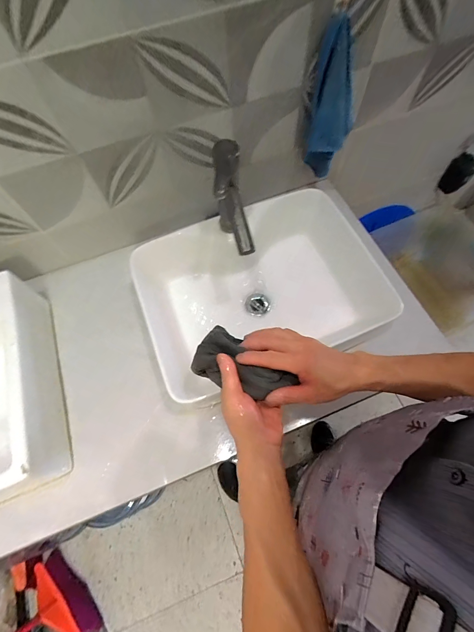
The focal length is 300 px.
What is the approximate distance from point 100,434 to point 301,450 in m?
0.857

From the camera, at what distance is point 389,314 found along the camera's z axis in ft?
2.056

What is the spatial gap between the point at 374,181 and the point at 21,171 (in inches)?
41.84

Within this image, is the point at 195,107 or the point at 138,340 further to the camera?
the point at 138,340

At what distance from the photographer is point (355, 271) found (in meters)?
0.667

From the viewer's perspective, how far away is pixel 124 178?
0.656 m

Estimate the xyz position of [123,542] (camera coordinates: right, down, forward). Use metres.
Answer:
(-0.459, 0.913, 1.222)

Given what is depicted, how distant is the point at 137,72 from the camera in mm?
492

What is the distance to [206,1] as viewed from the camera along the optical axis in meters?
0.437

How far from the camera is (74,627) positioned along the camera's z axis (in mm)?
1038

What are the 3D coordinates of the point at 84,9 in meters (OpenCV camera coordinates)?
(-0.220, -0.443, 0.438)

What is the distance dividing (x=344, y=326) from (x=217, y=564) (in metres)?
1.111

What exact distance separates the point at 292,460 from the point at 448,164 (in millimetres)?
1259

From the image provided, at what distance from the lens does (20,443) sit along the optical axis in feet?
1.636

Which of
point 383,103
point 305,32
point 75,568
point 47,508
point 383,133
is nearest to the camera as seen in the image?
point 305,32

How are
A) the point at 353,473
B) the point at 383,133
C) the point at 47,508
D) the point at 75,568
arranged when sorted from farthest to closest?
the point at 75,568, the point at 383,133, the point at 47,508, the point at 353,473

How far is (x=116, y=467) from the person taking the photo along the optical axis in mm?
633

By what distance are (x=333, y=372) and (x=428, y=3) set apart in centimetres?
56.2

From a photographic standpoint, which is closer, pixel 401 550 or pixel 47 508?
pixel 401 550

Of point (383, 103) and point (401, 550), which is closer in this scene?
point (401, 550)

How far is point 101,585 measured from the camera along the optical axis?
3.782ft

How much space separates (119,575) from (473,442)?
143.1 centimetres

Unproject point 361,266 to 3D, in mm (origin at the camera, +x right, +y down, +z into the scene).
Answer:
(271, -108, 661)
